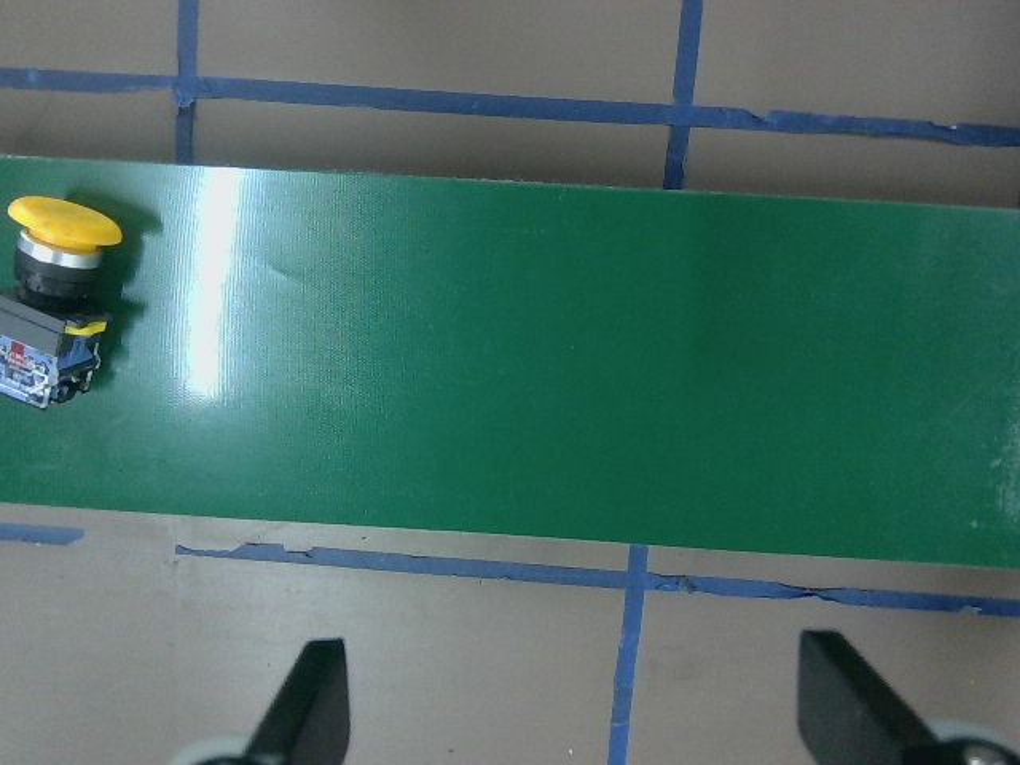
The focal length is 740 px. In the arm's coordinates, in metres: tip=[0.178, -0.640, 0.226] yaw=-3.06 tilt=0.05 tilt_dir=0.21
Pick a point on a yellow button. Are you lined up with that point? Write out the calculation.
Yellow button: pixel (61, 223)
Going straight down, the gripper lands at: (560, 485)
Offset right in the picture ≈ -0.197 m
Offset up in the picture ≈ 0.110 m
Picture right, in the arm's axes = (cos(yaw), sin(yaw)) = (cos(-3.06), sin(-3.06)) = (-0.997, -0.082)
Picture up, in the arm's axes = (-sin(yaw), cos(yaw)) = (0.082, -0.997)
Move = offset right · picture right + offset up · picture up = -0.197 · (-0.997, -0.082) + 0.110 · (0.082, -0.997) = (0.205, -0.094) m
Target = tip + move = (0.178, -0.640) + (0.205, -0.094) = (0.383, -0.734) m
Length of the move = √(0.205² + (-0.094)²) = 0.226 m
Lined up (within 0.02 m)? 0.226 ≥ 0.02, so no
